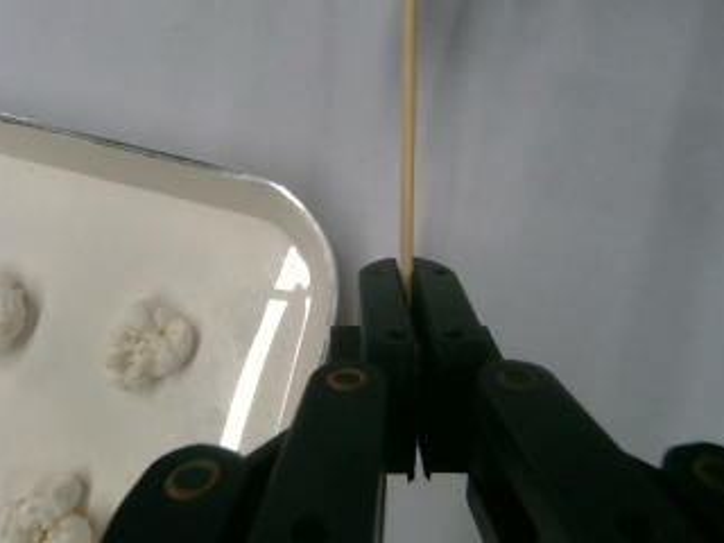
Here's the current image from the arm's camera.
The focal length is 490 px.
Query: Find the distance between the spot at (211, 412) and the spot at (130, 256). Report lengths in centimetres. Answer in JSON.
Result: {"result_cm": 5.0}
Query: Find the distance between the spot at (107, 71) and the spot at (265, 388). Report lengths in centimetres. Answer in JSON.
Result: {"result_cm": 10.6}
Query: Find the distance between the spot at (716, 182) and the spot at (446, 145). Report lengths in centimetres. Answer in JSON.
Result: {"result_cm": 7.1}
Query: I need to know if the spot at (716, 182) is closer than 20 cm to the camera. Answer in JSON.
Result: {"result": true}
